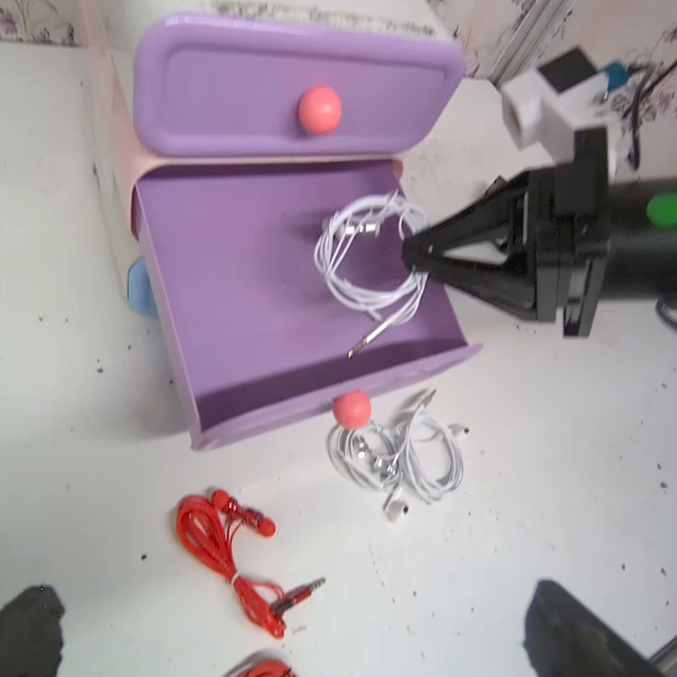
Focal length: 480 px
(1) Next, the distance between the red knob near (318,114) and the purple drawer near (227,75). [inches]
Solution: 2.0 in
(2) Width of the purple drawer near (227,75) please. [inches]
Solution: 2.8 in
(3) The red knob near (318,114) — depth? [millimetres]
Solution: 260 mm
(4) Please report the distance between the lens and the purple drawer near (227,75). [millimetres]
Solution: 237 mm
